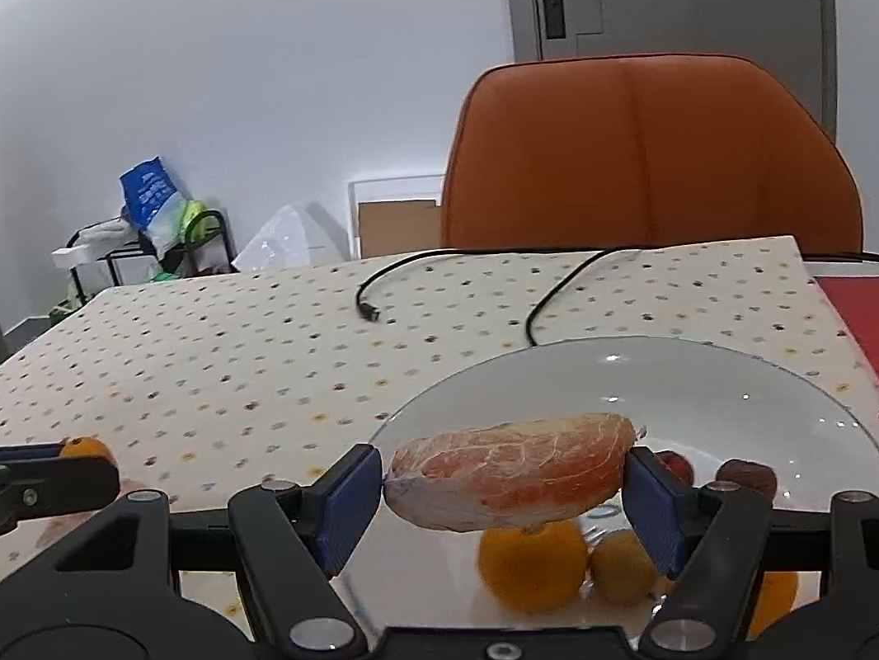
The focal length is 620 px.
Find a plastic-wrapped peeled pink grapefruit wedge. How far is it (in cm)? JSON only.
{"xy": [512, 467], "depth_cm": 12.3}
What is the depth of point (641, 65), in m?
0.680
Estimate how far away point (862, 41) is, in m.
1.262
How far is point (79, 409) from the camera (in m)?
0.367
